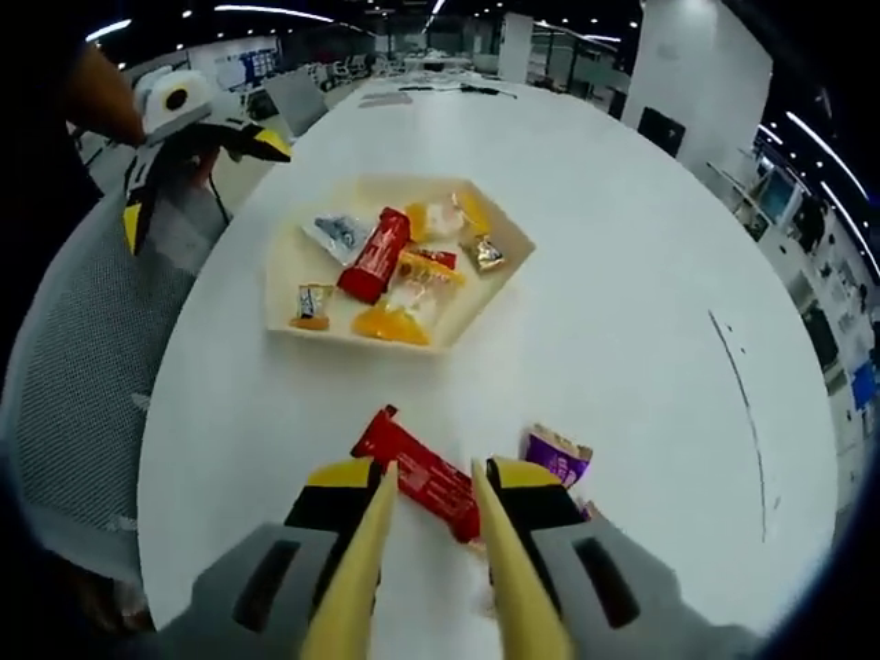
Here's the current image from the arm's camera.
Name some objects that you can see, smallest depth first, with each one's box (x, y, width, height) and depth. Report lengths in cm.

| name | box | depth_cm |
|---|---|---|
| red candy bar | [351, 406, 129, 137] | 13.3 |
| purple snack packet | [524, 425, 69, 63] | 14.0 |
| yellow wrapped snack | [352, 253, 113, 92] | 19.3 |
| yellow wrapped snack | [290, 283, 44, 47] | 19.6 |
| red candy bar | [337, 208, 73, 96] | 20.1 |
| red candy bar | [414, 249, 42, 22] | 22.0 |
| beige hexagonal tray | [265, 175, 270, 178] | 22.5 |
| gold wrapped candy | [461, 234, 45, 40] | 22.7 |
| yellow wrapped snack | [404, 190, 86, 53] | 23.3 |

